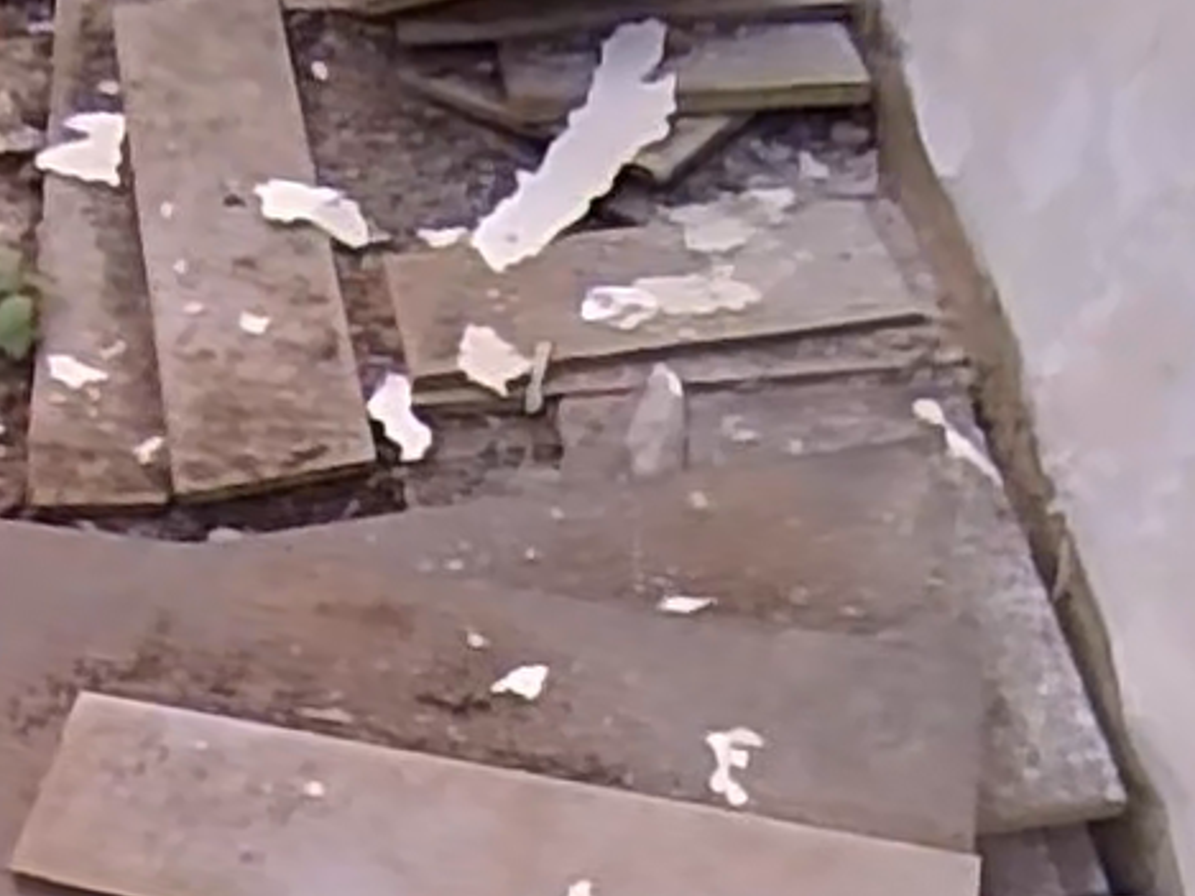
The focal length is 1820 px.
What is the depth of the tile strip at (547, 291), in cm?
71.6
